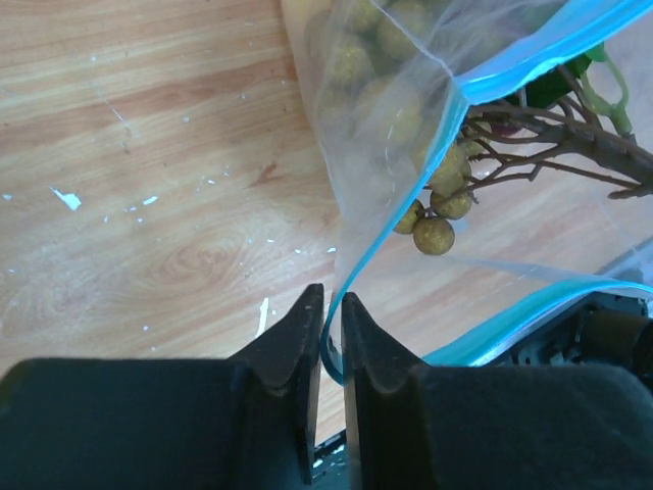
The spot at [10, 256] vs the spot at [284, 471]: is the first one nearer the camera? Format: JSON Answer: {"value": false}
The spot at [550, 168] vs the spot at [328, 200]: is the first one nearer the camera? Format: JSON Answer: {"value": false}
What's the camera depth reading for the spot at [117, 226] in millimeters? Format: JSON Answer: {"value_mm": 234}
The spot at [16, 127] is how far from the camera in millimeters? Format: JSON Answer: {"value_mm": 210}
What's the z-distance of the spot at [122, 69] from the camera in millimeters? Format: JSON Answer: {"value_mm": 227}
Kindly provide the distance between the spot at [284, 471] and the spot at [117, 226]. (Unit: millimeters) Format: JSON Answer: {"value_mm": 213}
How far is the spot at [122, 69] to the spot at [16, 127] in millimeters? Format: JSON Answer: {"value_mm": 63}
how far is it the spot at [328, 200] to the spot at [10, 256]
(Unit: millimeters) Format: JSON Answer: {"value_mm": 191}
